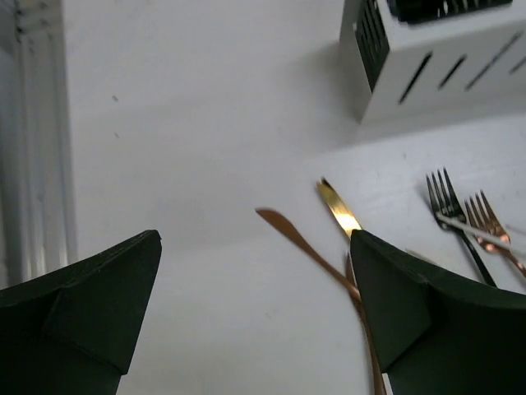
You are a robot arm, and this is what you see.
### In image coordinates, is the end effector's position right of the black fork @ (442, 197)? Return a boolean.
False

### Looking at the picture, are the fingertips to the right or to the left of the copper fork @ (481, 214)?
Left.

